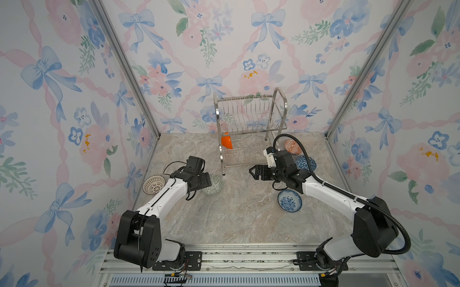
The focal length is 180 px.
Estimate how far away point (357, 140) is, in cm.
98.6
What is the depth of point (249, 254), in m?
0.786
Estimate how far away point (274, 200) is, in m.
0.928
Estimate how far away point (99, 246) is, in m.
0.727
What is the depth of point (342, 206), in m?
0.493
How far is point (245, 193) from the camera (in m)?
0.958
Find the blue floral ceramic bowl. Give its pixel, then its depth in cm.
(289, 200), 91.5 cm
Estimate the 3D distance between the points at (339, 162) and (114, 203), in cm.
126.9
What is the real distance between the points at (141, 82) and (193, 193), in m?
0.660
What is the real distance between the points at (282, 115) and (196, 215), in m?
0.637
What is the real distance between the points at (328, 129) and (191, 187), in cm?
102.8
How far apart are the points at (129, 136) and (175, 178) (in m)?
0.526
